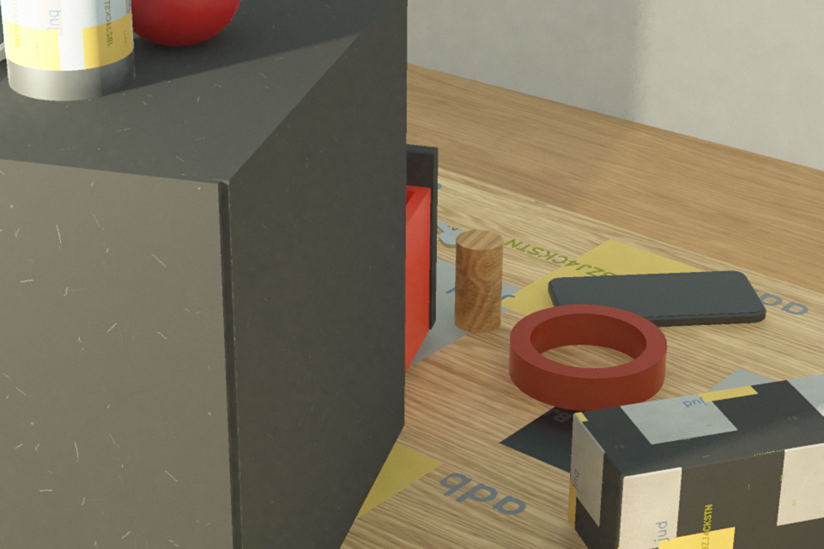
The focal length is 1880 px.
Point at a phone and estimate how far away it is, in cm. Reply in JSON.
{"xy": [667, 297], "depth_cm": 132.1}
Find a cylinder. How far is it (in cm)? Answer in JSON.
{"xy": [478, 280], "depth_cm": 127.1}
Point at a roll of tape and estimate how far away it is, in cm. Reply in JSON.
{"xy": [581, 381], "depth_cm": 118.5}
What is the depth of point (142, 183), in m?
0.802
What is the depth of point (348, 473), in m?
1.054
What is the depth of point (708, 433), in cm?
103.1
